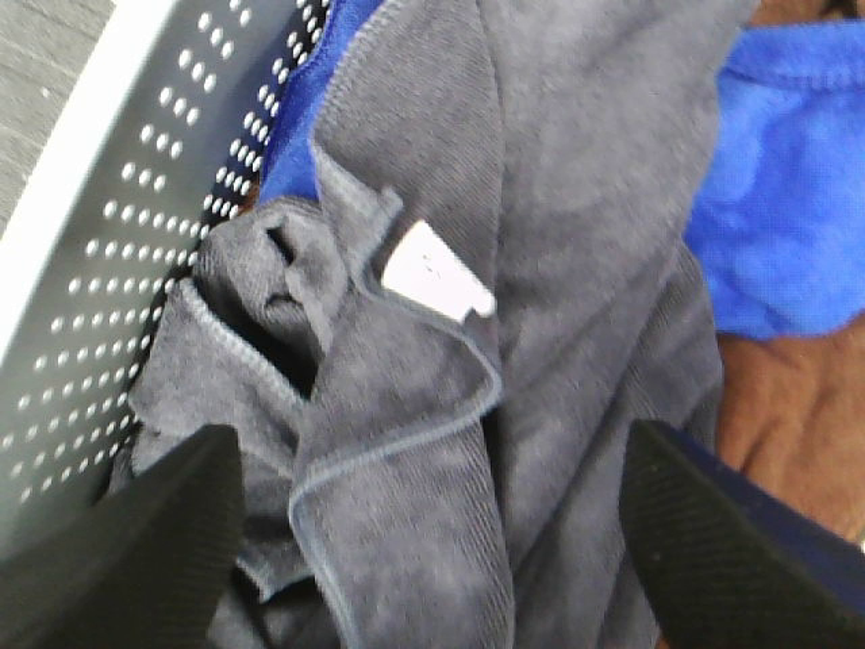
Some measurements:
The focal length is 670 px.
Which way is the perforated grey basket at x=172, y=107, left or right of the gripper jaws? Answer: Left
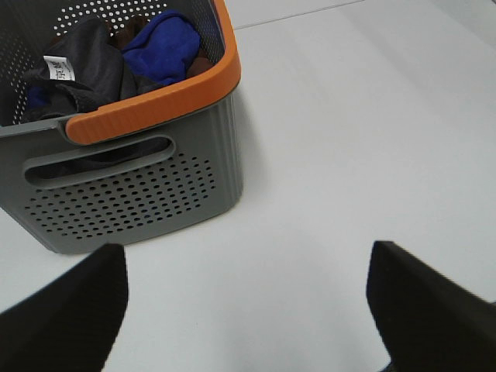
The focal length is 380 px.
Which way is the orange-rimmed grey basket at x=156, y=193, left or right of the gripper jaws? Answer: Left
